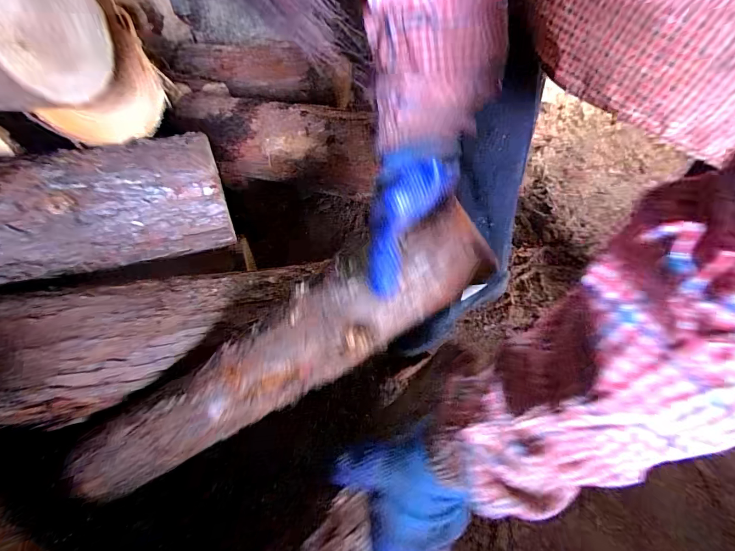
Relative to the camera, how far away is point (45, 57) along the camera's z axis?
0.314 meters

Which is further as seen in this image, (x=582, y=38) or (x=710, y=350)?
(x=582, y=38)

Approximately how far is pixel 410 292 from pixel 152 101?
1.448ft

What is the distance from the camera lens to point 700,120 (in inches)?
10.08

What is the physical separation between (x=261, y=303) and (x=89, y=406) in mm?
219

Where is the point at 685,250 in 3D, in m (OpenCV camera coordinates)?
(0.120, -0.009, 0.144)

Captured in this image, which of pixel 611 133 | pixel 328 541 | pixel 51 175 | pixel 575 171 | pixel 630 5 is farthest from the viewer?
pixel 611 133

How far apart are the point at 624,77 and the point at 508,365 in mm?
218

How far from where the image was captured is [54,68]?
322 millimetres

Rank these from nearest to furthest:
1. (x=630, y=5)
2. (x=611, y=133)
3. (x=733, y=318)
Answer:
(x=733, y=318) → (x=630, y=5) → (x=611, y=133)

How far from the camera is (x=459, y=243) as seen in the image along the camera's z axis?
28.0 centimetres

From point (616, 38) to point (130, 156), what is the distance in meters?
0.507

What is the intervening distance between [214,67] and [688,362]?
1.258 m

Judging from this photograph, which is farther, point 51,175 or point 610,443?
point 51,175

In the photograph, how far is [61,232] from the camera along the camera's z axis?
445 mm

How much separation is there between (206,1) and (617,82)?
1.306 metres

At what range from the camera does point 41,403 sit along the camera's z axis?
0.410 m

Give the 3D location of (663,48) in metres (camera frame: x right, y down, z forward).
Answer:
(0.192, -0.148, 0.247)

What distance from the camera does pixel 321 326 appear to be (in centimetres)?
31.0

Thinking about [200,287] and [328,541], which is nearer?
[328,541]

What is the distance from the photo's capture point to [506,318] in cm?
59.7

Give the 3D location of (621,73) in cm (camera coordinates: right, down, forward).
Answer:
(17.9, -14.2, 26.8)

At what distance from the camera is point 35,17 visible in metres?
0.304
